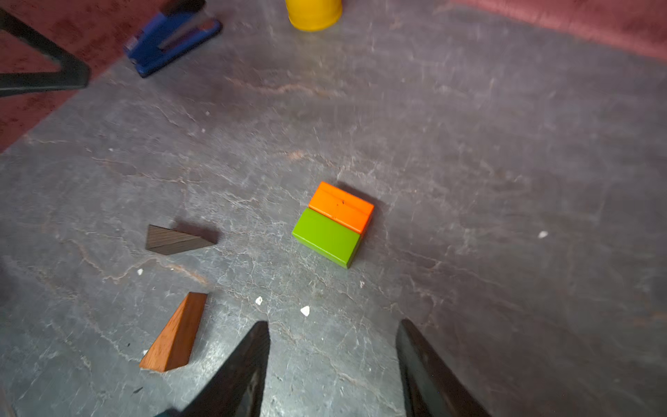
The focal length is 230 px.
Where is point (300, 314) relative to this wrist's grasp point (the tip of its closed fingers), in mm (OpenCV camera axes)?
(-29, 49, 130)

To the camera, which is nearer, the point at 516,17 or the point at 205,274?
the point at 205,274

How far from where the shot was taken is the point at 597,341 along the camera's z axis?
192mm

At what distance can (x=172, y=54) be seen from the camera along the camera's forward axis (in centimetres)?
38.4

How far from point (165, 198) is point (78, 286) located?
4.88 inches

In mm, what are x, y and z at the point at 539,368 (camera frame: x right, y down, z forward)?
(171, 125, 190)

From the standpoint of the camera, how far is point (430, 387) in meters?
0.067

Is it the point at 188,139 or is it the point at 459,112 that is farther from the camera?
the point at 188,139

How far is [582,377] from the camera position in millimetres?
185

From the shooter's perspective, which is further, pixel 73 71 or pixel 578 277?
pixel 578 277

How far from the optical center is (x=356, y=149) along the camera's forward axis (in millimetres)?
289

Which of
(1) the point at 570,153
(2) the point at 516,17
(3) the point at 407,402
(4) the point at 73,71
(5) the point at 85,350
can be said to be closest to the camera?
(3) the point at 407,402

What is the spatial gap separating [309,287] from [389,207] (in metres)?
0.116

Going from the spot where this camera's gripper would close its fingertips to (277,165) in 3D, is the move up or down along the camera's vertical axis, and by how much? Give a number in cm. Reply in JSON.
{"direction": "up", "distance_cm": 9.5}

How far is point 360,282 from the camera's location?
230 millimetres

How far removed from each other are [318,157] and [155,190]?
0.213 metres

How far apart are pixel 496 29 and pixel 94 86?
646 mm

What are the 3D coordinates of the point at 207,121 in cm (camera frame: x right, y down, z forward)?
(-17.5, -11.0, 33.4)

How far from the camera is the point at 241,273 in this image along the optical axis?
24.7 centimetres

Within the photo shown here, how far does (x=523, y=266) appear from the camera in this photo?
0.720 feet

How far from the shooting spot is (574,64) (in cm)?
30.0

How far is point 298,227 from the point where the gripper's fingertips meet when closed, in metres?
0.139

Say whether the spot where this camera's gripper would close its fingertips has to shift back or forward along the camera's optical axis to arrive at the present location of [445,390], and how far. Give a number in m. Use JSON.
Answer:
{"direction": "back", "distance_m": 0.031}

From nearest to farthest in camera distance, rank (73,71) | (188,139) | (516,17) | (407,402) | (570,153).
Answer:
(407,402)
(73,71)
(570,153)
(188,139)
(516,17)

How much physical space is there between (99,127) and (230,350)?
1.232 ft

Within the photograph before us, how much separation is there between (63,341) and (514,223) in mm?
475

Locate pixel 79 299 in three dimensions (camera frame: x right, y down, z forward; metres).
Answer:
(-0.275, 0.098, 0.256)
